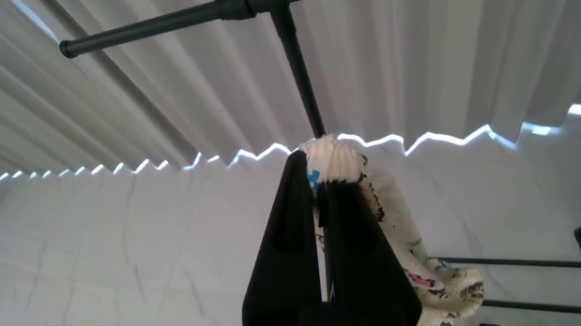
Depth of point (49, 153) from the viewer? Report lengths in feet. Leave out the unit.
6.0

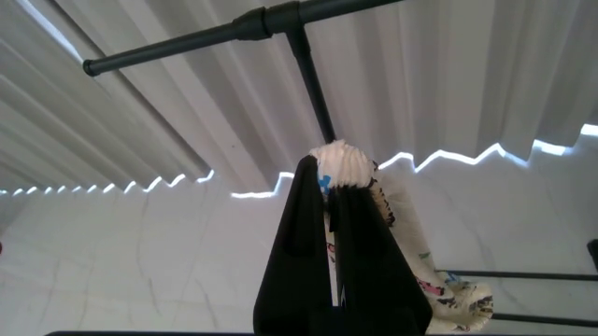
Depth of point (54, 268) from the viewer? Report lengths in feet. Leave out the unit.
5.7

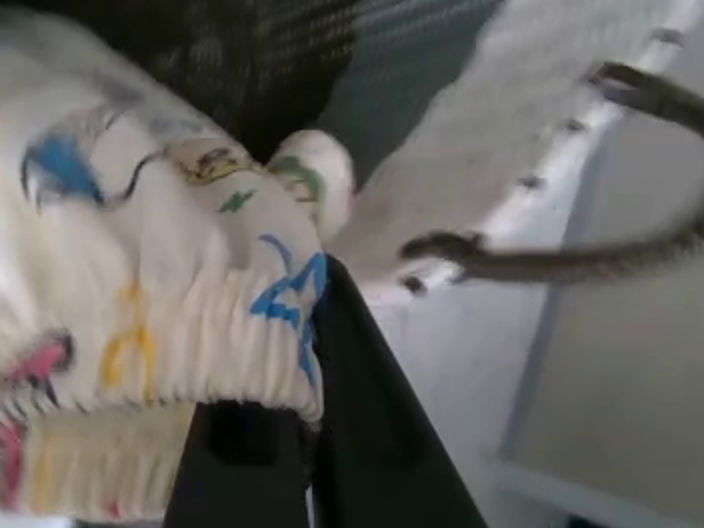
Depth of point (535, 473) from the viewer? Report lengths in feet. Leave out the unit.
3.1

